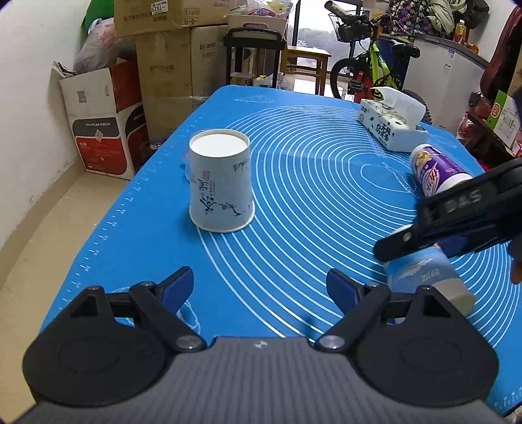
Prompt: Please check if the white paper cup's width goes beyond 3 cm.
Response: Yes

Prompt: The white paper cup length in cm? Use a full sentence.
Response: A ruler laid along the white paper cup would read about 9.4 cm.

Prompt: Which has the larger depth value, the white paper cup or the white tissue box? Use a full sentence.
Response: Ranking the white paper cup and the white tissue box by depth, the farther comes out as the white tissue box.

